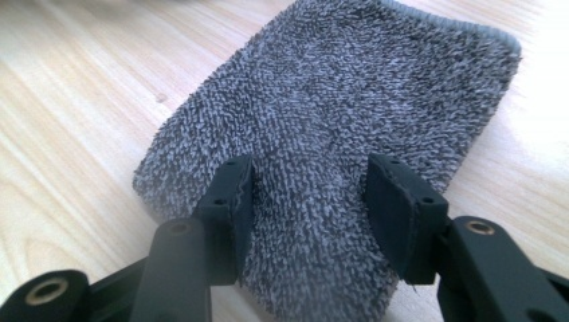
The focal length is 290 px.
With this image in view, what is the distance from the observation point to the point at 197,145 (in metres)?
0.110

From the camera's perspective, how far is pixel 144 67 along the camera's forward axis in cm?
16.2

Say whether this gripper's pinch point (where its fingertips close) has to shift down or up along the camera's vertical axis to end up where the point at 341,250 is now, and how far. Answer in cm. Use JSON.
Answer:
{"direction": "down", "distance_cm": 2.0}

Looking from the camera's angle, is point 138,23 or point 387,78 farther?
point 138,23

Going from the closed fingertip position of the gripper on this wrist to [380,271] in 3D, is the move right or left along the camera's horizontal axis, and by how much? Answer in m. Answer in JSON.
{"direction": "right", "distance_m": 0.019}

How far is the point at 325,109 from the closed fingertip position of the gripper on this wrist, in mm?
31

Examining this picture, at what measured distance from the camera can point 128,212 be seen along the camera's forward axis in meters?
0.123

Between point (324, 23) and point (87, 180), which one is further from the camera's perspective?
point (324, 23)

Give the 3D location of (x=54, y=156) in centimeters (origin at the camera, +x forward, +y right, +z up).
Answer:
(13.8, -10.9, 0.2)

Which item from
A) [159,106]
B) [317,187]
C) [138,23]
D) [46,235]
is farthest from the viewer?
[138,23]

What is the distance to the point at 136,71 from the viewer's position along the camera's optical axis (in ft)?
0.526

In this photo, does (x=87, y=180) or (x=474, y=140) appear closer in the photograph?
(x=474, y=140)

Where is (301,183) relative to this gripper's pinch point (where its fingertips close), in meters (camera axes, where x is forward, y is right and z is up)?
(-0.014, -0.003, -0.001)

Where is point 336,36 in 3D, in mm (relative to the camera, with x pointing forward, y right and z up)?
(155, 28, 66)

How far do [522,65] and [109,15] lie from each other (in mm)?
242

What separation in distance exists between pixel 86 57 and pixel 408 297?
0.665 feet

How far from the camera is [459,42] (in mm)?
137

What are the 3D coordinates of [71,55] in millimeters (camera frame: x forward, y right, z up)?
(168, -124, 61)

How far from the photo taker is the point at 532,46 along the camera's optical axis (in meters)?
0.158

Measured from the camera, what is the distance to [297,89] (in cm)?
13.1

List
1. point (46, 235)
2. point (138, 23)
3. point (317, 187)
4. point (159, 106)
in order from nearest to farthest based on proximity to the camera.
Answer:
point (317, 187), point (46, 235), point (159, 106), point (138, 23)

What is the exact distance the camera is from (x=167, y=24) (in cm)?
17.7

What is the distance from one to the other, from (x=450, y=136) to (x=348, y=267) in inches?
2.50

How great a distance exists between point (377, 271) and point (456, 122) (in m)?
0.067

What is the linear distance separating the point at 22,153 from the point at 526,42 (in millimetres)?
268

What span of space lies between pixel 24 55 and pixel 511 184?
26.3cm

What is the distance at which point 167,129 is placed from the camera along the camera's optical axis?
11.6 cm
